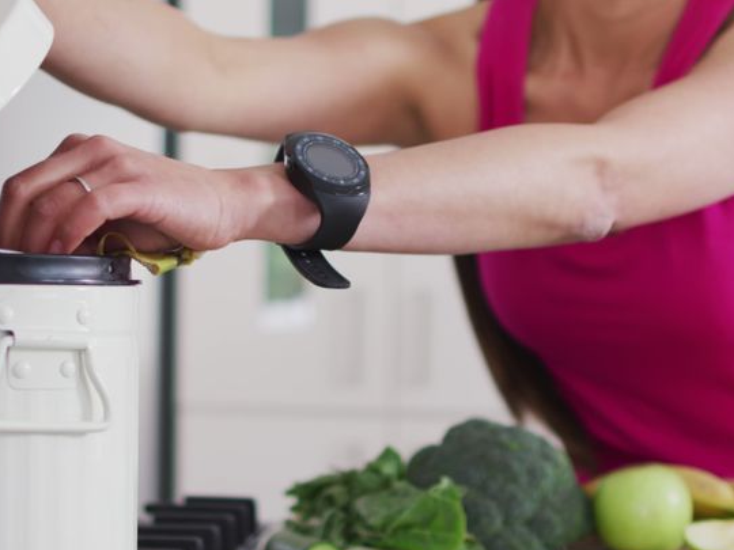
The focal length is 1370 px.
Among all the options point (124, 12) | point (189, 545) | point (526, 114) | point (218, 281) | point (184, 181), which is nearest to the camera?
point (184, 181)

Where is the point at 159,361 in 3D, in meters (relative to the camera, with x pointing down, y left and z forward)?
(0.19, 0.44, 2.93)

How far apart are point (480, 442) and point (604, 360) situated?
324mm

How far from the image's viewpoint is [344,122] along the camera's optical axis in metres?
1.46

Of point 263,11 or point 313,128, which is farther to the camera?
point 263,11

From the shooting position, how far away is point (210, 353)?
9.61 ft

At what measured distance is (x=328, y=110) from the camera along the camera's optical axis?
1.43m

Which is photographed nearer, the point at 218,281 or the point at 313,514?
the point at 313,514

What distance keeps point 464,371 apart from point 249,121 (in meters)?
1.57

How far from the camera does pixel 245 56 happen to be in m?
1.34

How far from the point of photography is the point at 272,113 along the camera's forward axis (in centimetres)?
138

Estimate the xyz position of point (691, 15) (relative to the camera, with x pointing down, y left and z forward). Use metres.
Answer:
(-0.25, -0.32, 1.33)

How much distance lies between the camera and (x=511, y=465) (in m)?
1.11

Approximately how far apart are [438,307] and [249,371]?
426 mm

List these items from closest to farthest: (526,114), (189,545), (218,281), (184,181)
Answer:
(184,181) → (189,545) → (526,114) → (218,281)

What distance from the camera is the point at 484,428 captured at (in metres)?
1.15

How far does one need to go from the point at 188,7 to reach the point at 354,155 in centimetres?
218

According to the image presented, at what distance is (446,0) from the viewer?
2.90 meters

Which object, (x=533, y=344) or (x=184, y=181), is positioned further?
(x=533, y=344)

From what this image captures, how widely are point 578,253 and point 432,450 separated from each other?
309mm

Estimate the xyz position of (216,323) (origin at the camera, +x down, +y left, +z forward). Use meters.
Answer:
(0.10, 0.32, 2.93)

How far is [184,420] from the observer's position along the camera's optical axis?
2927 mm

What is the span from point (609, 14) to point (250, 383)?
1.68 m
